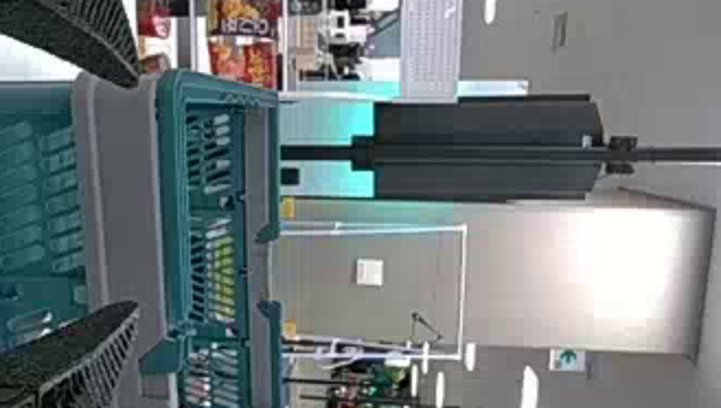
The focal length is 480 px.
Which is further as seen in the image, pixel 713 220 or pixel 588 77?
pixel 588 77

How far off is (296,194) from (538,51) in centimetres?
296.6

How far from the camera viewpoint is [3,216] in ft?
0.954

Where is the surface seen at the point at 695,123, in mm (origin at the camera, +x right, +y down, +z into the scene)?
(1592, -384, 2373)

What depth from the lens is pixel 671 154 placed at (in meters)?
1.451

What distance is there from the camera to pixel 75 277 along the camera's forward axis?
0.984ft

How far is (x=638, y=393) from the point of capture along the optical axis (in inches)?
106.36

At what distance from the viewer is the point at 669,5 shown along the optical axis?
2.659 meters

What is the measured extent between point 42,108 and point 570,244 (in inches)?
91.61

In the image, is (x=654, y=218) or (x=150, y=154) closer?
(x=150, y=154)

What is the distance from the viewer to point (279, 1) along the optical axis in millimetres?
1479

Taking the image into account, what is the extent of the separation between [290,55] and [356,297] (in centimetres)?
132.5

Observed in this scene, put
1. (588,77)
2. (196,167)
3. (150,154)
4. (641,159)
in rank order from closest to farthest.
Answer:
(150,154) → (196,167) → (641,159) → (588,77)

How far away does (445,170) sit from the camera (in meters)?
1.550

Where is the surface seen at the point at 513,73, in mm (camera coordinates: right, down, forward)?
(1436, -1234, 4574)

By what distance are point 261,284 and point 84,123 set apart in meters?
0.363

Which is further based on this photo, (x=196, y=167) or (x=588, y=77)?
(x=588, y=77)

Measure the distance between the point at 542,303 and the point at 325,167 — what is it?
1210 millimetres

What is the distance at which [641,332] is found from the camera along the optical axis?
231.2cm

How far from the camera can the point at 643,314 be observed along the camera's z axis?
230.0cm

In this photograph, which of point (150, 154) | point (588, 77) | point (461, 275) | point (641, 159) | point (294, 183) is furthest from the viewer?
point (588, 77)

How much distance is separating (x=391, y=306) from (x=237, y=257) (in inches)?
72.42

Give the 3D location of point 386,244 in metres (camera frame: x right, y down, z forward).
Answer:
(0.119, 0.193, 2.292)
